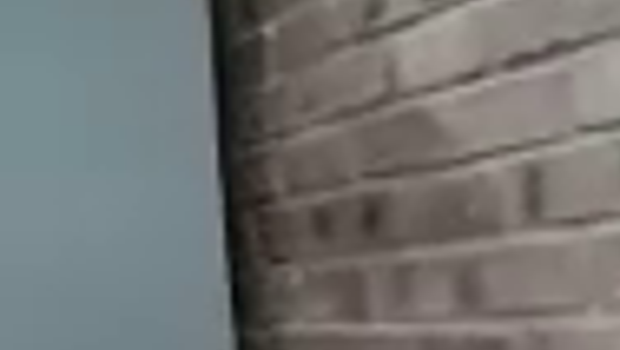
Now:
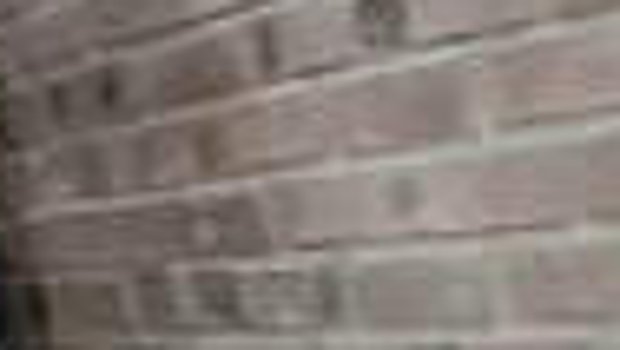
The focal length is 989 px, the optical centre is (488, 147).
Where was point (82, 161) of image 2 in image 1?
[341, 284]
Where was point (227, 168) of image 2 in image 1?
[484, 309]
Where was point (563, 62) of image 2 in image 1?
out of view
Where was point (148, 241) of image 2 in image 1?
out of view
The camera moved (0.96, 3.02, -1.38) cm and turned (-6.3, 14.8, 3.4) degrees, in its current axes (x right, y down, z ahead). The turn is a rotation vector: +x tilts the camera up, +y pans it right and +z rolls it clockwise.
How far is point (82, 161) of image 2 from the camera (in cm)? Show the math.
Match in image 1: (341, 284)
Lens distortion: too large to triangulate
Depth by eye ≈ 81.8 cm
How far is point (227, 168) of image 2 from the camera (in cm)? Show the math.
Match in image 1: (484, 309)
Lens distortion: small
Corrected for the turn = (484, 309) rotated by (6.3, -14.8, -3.4) degrees = (231, 210)
Shift in y = 210 − 168 = 42 px
Pixels from centre = 210 − 147 = 63 px
Depth = (focal length × move down − pixels from centre × move ahead) / shift = (989 × 3.02 − 63 × (-1.38)) / 42 = (2986.78 − (-86.94)) / 42 = 3073.72 / 42 = 73.2 cm
